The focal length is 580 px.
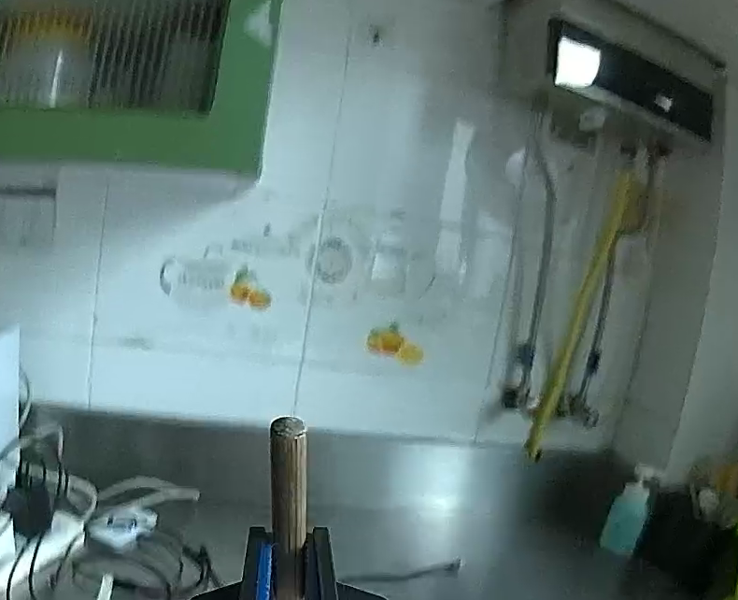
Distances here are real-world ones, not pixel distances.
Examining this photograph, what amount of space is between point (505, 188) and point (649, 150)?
0.942ft

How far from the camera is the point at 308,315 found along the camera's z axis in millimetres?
896

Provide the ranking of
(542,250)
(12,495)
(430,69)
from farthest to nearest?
(542,250) → (430,69) → (12,495)

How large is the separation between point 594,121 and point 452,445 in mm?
599

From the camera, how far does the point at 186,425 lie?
2.788 feet

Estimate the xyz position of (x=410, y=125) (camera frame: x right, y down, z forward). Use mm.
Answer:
(71, -280, 895)

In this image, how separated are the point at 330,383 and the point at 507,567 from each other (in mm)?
407

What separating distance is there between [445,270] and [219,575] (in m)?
0.58

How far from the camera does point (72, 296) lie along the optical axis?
793 millimetres

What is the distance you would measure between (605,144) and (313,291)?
600mm

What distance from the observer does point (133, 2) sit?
0.54 meters

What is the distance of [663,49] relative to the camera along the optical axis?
2.569ft

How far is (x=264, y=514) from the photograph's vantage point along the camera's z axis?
83.1cm

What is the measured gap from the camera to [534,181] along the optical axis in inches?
37.66

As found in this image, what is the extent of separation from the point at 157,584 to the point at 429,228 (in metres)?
0.66

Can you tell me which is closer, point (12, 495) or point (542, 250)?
point (12, 495)

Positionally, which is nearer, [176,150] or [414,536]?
[176,150]

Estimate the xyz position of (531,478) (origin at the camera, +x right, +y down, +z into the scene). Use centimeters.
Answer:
(31.1, 32.1, 101.6)

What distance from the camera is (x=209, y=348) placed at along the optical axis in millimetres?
862

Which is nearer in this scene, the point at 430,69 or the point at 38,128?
the point at 38,128

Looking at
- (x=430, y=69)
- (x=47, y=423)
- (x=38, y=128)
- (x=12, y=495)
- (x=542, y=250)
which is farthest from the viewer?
(x=542, y=250)

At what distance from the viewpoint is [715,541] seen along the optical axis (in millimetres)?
783

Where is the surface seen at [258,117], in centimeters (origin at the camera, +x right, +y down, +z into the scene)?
(-10.1, -17.8, 52.9)
